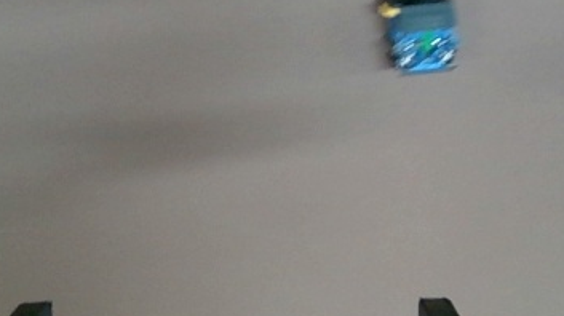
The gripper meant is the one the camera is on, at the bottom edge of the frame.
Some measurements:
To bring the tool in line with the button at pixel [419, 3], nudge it right.
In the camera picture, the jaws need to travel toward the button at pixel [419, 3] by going up.
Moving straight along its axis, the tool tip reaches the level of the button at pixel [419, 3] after 7.2 inches.
